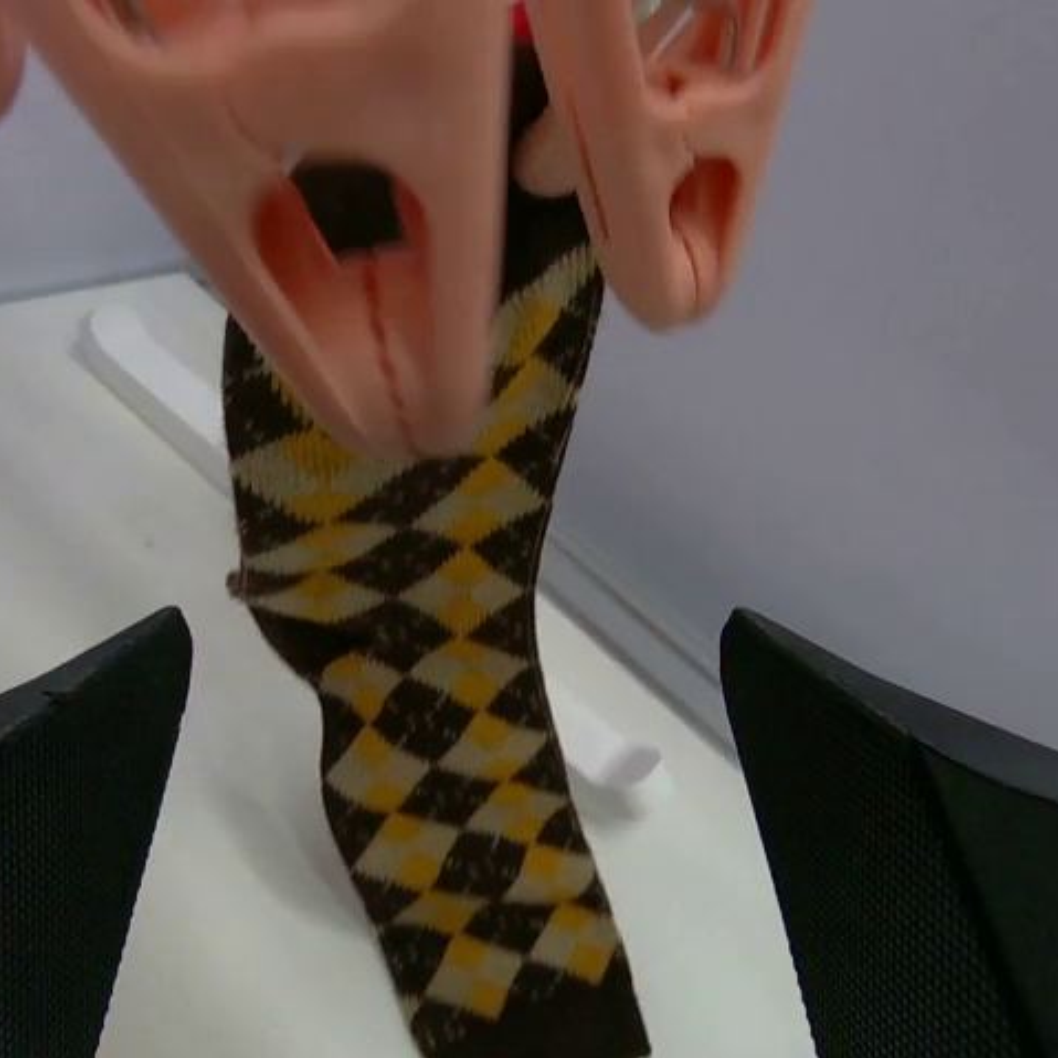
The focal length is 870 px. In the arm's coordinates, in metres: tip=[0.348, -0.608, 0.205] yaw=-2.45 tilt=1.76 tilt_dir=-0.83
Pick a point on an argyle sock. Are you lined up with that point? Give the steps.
Argyle sock: at (387, 579)
Spot straight below the gripper: (307, 1040)
Error right in the image ≈ -0.009 m, after correcting for the viewing angle (in raw pixels, the point is right of the landing spot)
Error up in the image ≈ 0.032 m
Image right, in the arm's axes = (cos(yaw), sin(yaw)) = (cos(-2.45), sin(-2.45)) = (-0.770, -0.638)
Image up, in the arm's axes = (-sin(yaw), cos(yaw)) = (0.638, -0.770)
Move = error right × image right + error up × image up = -0.009 × (-0.770, -0.638) + 0.032 × (0.638, -0.770) = (0.027, -0.019) m
New position = tip + move = (0.348, -0.608) + (0.027, -0.019) = (0.375, -0.627) m
Length of the move = √(0.027² + (-0.019)²) = 0.033 m
Lined up (within 0.02 m)? 0.033 ≥ 0.02, so no
